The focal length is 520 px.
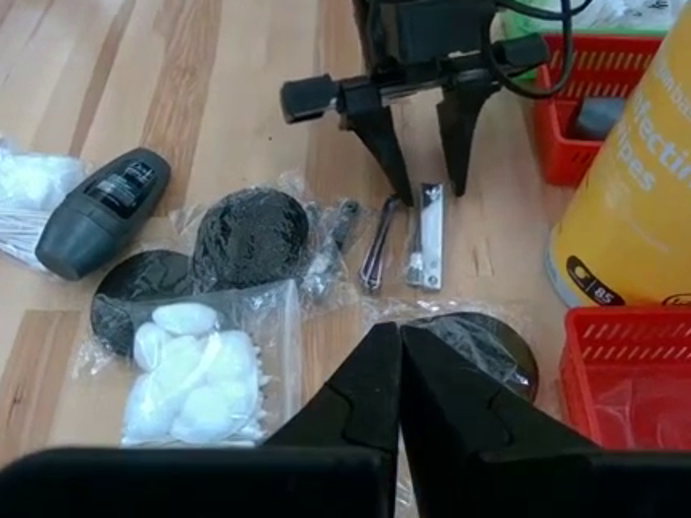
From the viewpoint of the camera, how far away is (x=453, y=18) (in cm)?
28.2

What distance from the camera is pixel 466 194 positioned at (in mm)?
382

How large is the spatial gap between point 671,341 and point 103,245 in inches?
13.58

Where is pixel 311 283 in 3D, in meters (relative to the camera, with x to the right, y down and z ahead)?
(-0.022, 0.016, 0.333)

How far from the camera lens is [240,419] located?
0.907 feet

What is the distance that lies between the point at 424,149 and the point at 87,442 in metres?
0.301

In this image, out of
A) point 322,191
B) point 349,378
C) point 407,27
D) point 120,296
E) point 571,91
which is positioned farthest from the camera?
point 571,91

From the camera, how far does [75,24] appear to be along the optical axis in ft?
1.598

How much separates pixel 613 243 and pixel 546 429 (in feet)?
0.786

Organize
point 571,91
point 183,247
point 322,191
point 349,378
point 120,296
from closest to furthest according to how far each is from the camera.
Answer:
point 349,378, point 120,296, point 183,247, point 322,191, point 571,91

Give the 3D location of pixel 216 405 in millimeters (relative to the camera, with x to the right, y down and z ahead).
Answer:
(-68, 78, 277)

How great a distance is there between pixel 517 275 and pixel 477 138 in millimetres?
125

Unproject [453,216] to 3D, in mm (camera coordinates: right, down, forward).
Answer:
(78, -30, 372)

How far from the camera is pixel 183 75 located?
0.450m

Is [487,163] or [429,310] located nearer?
[429,310]

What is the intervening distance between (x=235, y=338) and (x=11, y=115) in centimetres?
29.7

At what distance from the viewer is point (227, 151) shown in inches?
15.96

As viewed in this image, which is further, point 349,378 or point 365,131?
point 365,131

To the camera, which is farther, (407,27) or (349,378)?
(407,27)

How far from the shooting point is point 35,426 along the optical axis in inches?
11.75

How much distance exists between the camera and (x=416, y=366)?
8.4 centimetres

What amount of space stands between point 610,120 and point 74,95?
42.5 cm

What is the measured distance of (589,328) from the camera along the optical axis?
0.922ft
